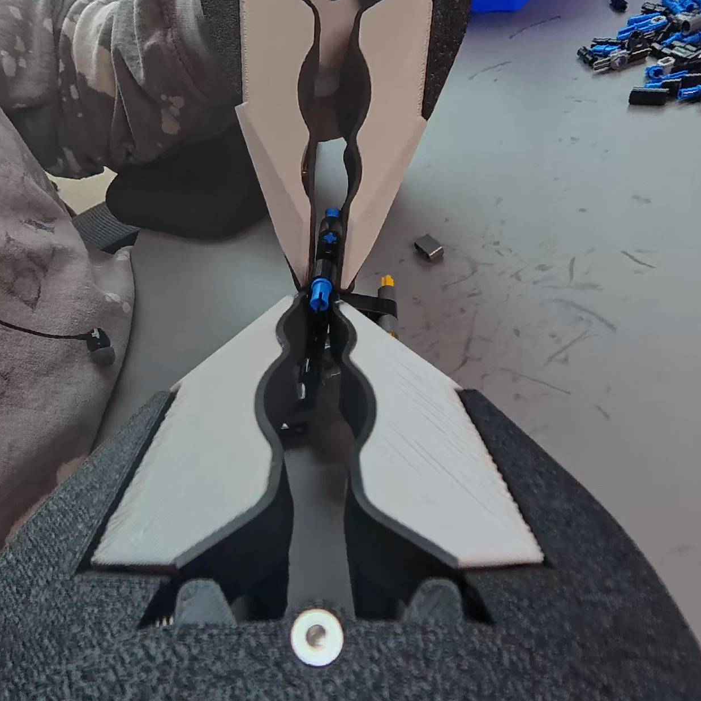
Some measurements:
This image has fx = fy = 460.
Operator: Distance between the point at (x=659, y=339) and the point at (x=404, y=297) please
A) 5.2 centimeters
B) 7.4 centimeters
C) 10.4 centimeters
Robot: C
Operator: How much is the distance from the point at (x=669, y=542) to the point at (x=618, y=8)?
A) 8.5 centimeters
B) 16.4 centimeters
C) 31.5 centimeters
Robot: C
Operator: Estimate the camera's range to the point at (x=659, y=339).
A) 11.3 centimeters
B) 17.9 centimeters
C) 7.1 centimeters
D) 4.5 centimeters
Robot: B
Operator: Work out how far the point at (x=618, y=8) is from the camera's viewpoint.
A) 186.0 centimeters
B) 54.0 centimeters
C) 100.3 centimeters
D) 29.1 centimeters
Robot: D
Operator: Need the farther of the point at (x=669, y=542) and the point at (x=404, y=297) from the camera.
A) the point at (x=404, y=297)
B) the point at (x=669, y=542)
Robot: A
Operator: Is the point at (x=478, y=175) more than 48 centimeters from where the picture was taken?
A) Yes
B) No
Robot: B
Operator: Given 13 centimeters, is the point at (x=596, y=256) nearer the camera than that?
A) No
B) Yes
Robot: A
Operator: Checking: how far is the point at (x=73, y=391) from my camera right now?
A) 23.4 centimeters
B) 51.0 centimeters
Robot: A
